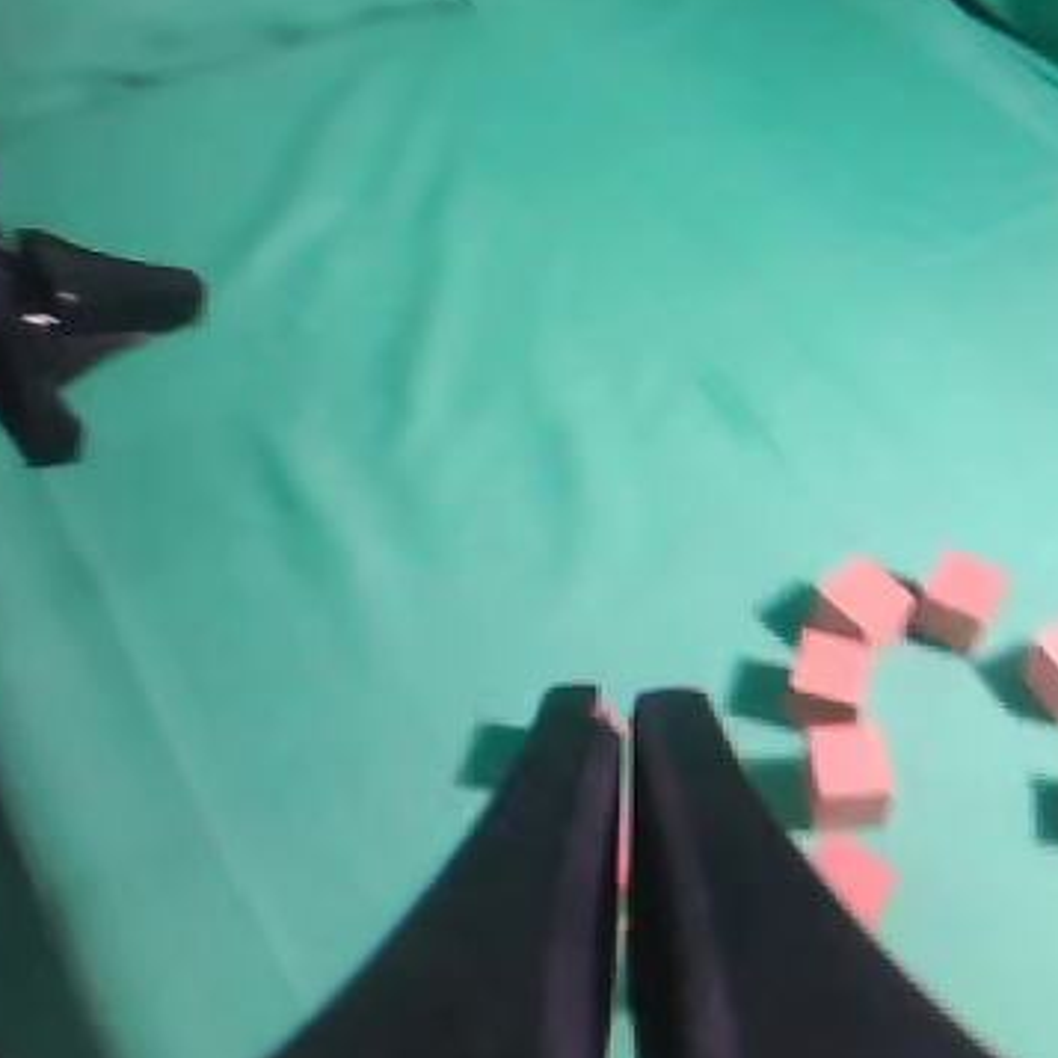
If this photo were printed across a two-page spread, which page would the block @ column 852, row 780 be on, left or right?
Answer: right
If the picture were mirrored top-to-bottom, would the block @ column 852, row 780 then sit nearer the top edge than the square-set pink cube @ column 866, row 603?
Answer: yes
